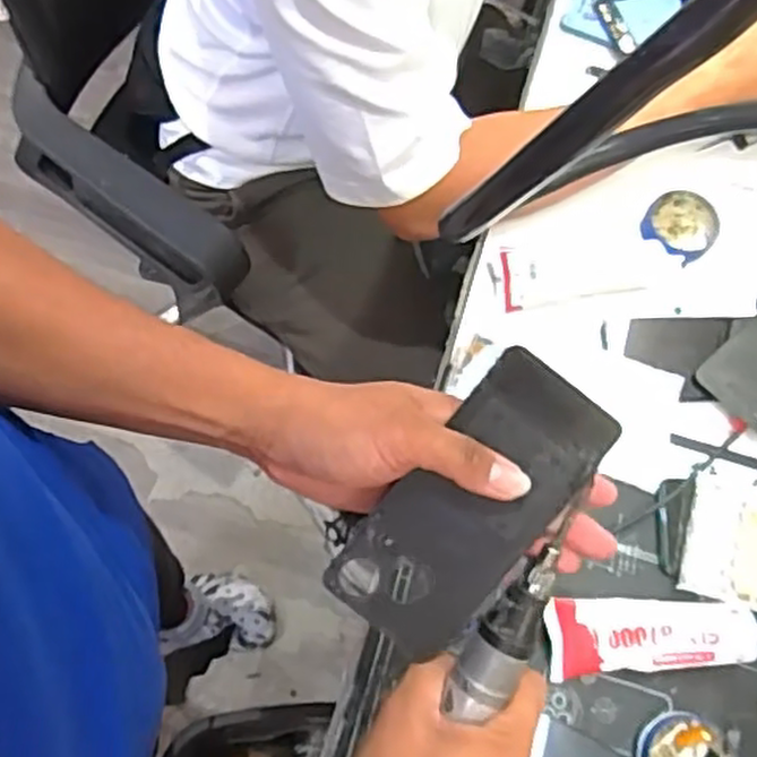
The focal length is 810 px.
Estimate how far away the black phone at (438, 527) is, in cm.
40.9
